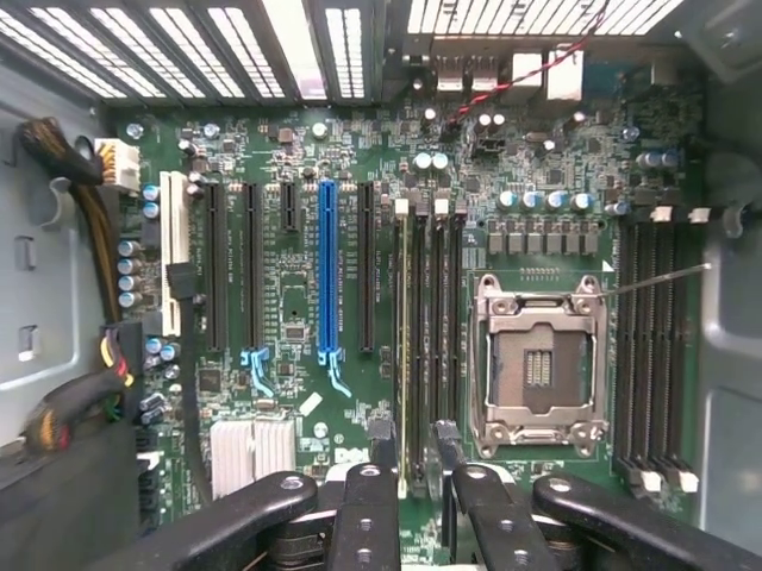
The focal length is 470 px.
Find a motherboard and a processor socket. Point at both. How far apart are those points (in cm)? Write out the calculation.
Motherboard: at (408, 264), depth ≈ 25.6 cm
Processor socket: at (538, 344), depth ≈ 25.8 cm
Difference across the image ≈ 8.4 cm
Depth difference = 25.8 - 25.6 = 0.2 cm
Distance = sqrt(difference across the image^2 + depth difference^2) = sqrt(8.4^2 + 0.2^2) = 8.4 cm
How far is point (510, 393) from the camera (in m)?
0.259
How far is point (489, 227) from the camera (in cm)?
25.6
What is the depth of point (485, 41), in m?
0.220
